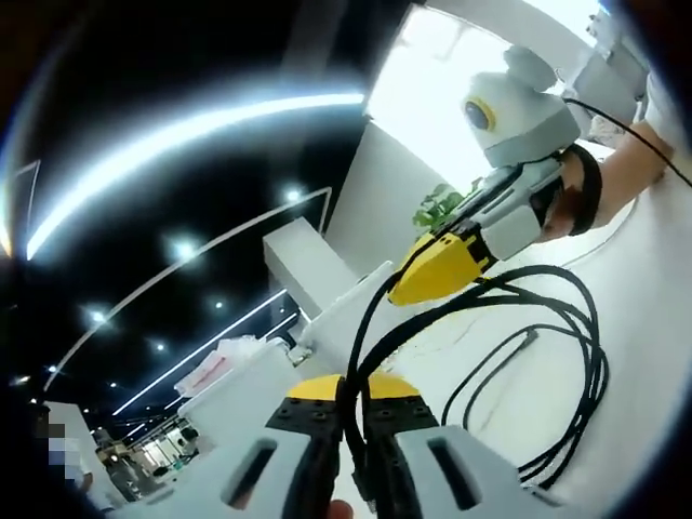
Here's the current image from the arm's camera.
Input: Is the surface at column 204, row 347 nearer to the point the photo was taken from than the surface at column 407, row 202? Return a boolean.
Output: false
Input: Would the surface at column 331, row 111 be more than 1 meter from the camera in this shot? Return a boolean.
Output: true
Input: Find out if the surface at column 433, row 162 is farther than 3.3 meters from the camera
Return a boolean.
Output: false
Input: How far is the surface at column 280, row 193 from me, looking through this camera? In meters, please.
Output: approximately 2.97 meters
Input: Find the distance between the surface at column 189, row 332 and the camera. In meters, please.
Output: approximately 3.51 meters
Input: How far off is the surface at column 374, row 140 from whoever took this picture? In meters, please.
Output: approximately 2.81 meters
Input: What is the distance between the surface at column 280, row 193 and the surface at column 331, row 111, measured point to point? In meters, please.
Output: approximately 1.31 meters
